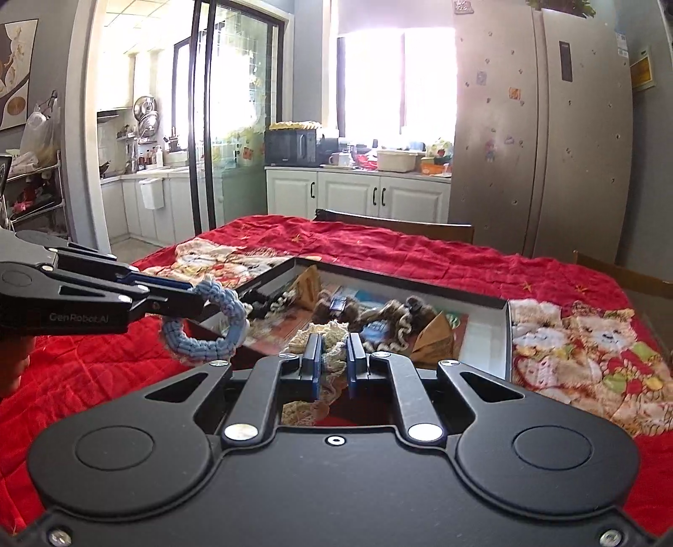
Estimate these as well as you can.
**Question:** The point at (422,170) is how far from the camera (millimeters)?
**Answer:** 1884 millimeters.

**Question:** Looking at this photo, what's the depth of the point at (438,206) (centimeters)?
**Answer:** 176.2 centimeters.

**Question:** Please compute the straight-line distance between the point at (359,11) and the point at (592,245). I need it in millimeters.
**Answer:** 2326 millimeters.

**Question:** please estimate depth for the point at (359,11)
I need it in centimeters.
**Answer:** 190.0 centimeters.

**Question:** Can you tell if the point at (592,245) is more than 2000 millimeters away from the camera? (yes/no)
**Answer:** No.

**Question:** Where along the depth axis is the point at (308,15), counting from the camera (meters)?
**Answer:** 2.011 meters.

